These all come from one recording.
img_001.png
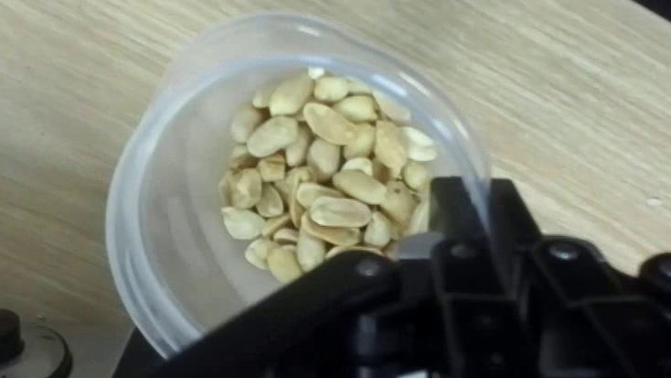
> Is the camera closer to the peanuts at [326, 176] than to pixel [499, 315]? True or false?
False.
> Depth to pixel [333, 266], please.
4.8 inches.
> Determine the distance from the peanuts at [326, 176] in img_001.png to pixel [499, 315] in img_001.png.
4.1 inches.
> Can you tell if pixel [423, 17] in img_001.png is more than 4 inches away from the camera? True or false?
True.
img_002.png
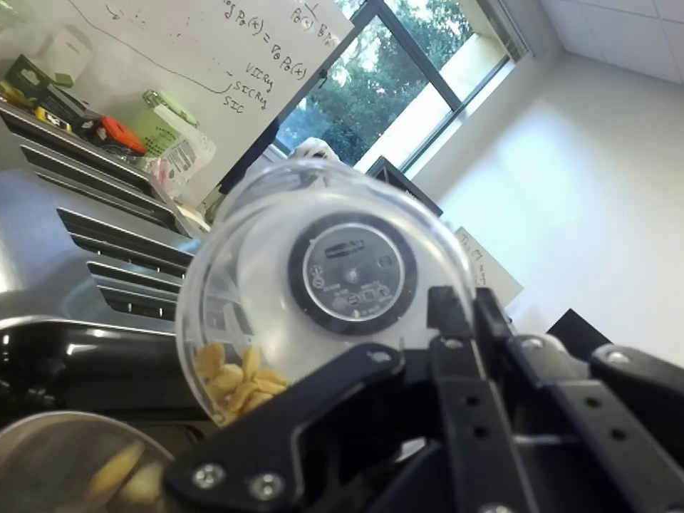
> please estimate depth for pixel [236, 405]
6.6 inches.
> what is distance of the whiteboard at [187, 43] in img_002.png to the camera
44.0 inches.
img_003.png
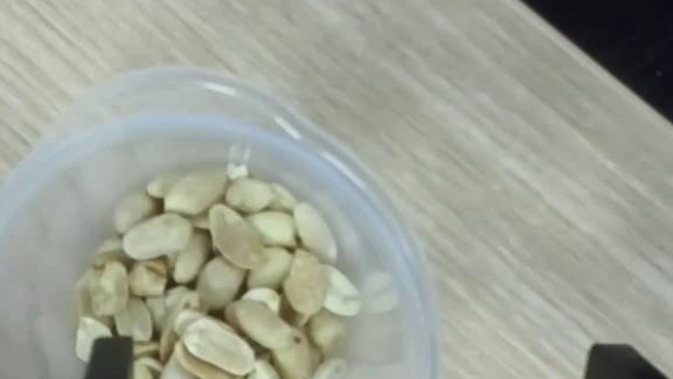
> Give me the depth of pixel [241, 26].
8.3 inches.
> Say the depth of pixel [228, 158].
7.7 inches.
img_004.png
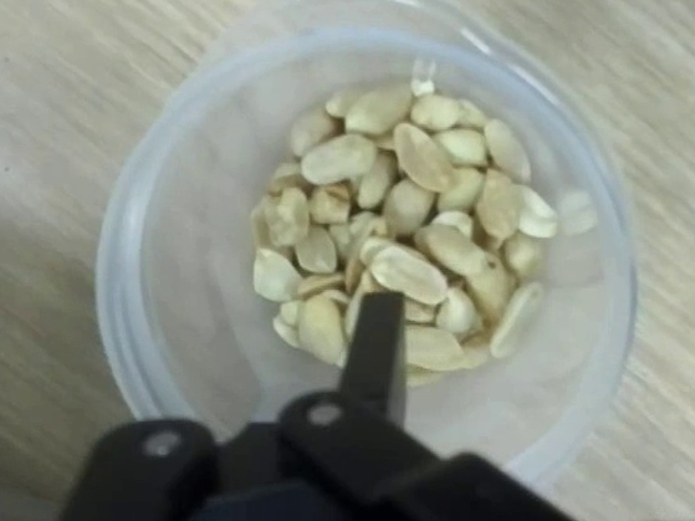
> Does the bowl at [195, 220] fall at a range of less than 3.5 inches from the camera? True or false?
False.
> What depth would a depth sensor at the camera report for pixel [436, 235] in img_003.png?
8.5 inches.
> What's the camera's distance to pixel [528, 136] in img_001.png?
10.7 inches.
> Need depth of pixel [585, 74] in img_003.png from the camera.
8.3 inches.
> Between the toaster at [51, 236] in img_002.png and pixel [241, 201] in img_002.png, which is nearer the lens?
Pixel [241, 201] in img_002.png.
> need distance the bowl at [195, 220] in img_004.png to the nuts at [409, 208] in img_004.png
1.7 inches.
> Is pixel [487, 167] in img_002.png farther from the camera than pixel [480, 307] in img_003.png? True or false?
True.
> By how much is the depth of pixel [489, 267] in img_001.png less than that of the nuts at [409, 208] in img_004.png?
2.9 inches.
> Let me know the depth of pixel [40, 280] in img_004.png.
9.5 inches.
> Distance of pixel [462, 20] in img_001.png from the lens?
10.0 inches.
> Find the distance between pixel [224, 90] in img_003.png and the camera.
8.3 inches.
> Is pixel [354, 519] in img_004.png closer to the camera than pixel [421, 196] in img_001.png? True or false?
True.
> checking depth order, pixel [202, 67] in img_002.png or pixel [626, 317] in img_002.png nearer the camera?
Pixel [202, 67] in img_002.png.
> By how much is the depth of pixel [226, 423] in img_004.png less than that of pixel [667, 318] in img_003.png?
1.5 inches.
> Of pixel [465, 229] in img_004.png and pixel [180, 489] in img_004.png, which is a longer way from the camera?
Pixel [465, 229] in img_004.png.
